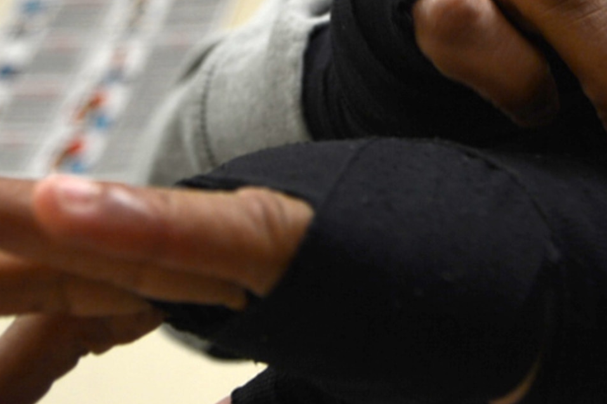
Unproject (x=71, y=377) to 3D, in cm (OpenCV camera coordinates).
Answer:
(-26, 20, 97)

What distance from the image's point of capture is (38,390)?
0.35m

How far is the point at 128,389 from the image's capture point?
0.93m

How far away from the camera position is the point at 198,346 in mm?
580

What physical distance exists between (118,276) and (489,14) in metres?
0.20

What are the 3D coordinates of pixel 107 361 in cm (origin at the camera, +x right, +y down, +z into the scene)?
(-22, 18, 96)

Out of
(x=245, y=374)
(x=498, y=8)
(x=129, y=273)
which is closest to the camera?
(x=129, y=273)

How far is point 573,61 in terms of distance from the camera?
34cm

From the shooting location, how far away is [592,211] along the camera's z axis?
1.02 ft

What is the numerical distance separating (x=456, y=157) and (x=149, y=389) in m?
0.69

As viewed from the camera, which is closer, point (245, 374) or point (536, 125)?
point (536, 125)

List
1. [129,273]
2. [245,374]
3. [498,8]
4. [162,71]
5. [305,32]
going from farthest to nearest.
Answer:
[162,71] → [245,374] → [305,32] → [498,8] → [129,273]

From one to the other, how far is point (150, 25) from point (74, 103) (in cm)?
15

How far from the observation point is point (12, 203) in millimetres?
232

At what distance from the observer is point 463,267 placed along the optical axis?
0.27 m

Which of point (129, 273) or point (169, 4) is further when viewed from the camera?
point (169, 4)

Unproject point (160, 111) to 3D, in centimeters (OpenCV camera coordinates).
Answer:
(-11, -7, 66)

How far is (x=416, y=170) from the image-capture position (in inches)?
11.6

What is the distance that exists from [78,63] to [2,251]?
3.37ft

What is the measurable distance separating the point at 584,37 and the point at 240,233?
0.18 m

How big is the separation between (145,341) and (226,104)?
476mm

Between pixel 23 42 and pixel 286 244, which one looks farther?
pixel 23 42

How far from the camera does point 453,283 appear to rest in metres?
0.27
